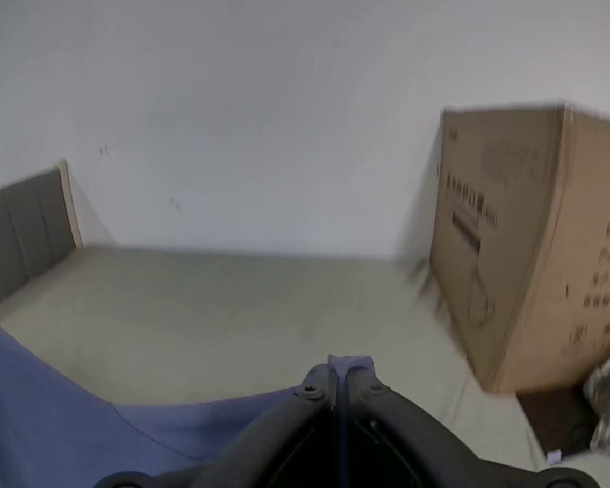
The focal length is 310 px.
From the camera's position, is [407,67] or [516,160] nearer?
[516,160]

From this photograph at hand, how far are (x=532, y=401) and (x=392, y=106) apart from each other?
2.806 feet

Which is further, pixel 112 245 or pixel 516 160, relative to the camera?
pixel 112 245

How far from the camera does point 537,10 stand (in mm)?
592

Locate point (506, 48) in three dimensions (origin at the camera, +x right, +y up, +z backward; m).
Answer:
(0.611, 0.625, -0.682)

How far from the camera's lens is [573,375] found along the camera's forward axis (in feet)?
1.32

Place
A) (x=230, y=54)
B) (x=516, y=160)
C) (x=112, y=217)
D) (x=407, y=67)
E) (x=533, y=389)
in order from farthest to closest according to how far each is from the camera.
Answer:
(x=112, y=217) → (x=230, y=54) → (x=407, y=67) → (x=533, y=389) → (x=516, y=160)

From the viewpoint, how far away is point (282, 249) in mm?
1074

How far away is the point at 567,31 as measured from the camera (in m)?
0.59

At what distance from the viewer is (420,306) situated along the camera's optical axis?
0.74 m

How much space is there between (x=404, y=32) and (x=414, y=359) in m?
0.90

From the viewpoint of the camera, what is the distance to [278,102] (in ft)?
2.92

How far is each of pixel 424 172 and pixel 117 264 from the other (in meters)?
1.12

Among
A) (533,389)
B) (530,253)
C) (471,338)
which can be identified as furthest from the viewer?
(471,338)

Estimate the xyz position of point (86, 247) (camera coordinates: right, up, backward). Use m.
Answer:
(-0.990, -0.019, -1.168)

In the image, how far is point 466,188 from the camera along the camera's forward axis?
25.32 inches

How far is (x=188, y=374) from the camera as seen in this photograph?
21.54 inches

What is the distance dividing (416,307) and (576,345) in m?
0.41

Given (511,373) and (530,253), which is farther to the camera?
(511,373)

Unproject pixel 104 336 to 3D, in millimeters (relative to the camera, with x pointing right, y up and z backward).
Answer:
(-499, -223, -635)

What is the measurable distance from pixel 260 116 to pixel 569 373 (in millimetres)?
1062

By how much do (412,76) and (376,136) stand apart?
0.22 meters

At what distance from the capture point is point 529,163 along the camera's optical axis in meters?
0.36
